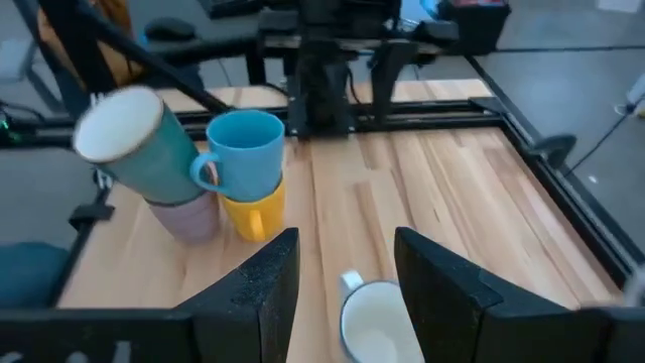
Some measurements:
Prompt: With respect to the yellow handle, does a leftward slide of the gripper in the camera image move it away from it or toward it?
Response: toward it

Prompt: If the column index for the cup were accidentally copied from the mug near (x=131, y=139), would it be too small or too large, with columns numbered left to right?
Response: too small

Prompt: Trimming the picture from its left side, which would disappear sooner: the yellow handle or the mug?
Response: the mug

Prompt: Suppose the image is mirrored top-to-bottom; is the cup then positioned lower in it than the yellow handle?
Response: yes

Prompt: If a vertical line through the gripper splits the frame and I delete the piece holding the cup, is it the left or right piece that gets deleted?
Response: left

